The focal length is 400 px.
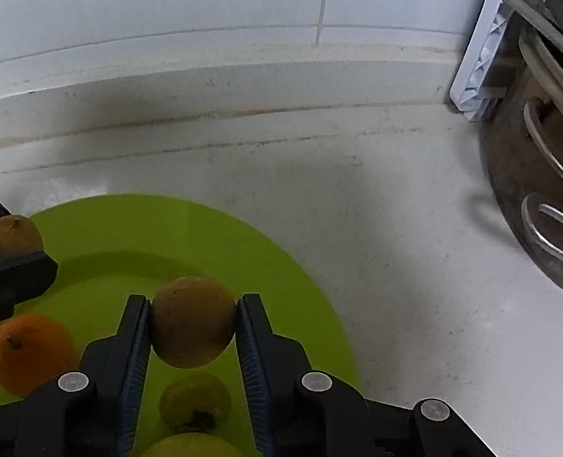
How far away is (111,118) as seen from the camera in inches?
9.94

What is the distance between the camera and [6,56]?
0.199 meters

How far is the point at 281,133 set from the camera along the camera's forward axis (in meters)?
0.277

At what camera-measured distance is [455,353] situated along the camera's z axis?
204 mm

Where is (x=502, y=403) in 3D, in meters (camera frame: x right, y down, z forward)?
(0.132, 0.100, 0.189)

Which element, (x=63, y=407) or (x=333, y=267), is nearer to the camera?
(x=63, y=407)

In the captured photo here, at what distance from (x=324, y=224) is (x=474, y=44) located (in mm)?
180

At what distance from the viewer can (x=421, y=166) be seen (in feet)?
0.910

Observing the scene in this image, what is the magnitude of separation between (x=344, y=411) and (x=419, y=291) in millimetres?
163

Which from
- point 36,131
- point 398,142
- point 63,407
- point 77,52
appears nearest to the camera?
point 63,407

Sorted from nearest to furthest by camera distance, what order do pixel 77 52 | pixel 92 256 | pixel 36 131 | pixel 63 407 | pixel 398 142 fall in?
1. pixel 63 407
2. pixel 92 256
3. pixel 77 52
4. pixel 36 131
5. pixel 398 142

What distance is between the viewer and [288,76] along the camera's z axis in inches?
10.43

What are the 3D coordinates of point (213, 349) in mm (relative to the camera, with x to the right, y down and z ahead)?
(-19, 36, 112)

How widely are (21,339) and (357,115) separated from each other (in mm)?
266

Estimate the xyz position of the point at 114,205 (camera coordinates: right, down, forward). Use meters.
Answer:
(-0.089, -0.012, 0.201)

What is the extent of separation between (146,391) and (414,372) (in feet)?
0.442

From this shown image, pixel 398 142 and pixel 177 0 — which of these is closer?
pixel 177 0

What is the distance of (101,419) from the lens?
6.9 cm

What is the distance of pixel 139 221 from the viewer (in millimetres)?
201

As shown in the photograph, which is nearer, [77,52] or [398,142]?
[77,52]

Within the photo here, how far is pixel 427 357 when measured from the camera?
20.1cm

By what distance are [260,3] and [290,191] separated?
122 mm

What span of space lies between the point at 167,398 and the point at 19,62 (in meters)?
0.226
